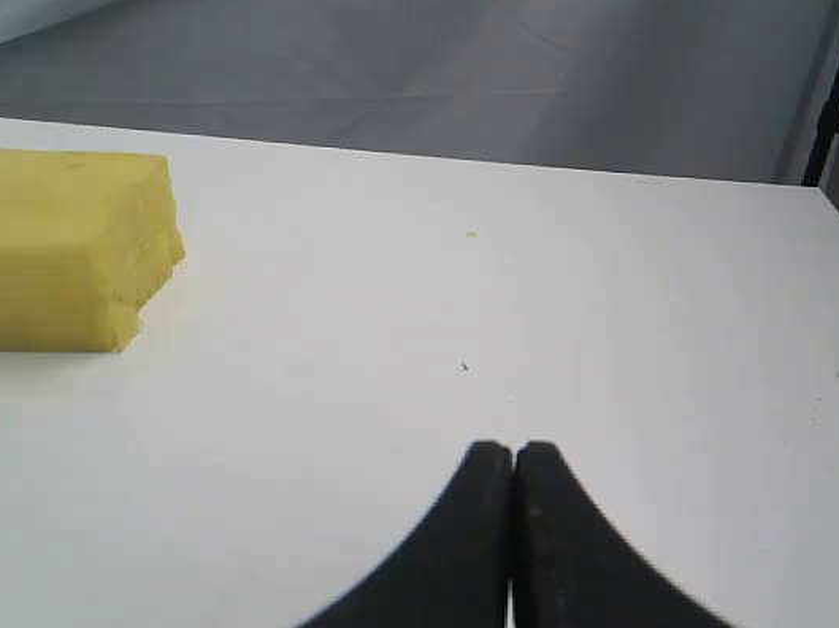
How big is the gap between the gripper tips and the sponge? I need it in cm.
34.1

